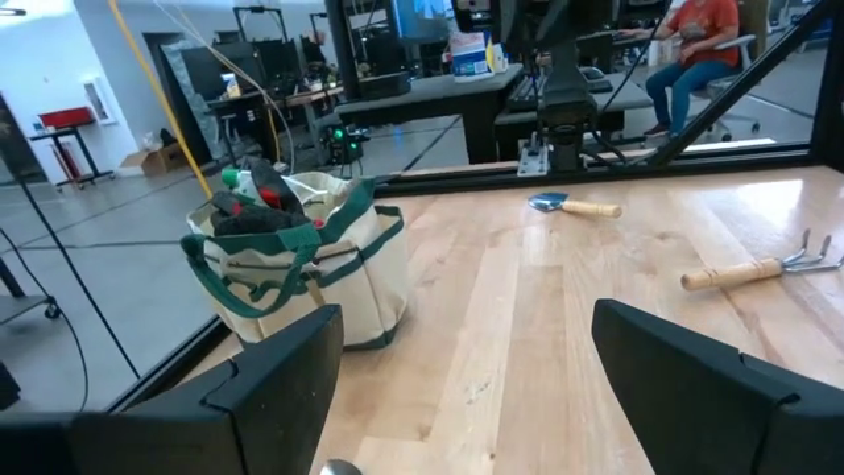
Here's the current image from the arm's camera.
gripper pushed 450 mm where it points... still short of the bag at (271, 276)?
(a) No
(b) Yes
a
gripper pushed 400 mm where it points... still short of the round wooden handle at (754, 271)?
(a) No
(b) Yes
a
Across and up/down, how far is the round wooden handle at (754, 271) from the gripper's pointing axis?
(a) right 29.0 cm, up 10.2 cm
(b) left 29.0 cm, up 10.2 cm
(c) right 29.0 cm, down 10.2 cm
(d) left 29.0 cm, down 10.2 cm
c
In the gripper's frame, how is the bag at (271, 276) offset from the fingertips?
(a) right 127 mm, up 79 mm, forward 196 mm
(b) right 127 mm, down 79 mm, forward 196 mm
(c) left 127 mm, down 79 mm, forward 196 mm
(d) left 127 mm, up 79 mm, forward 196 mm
c
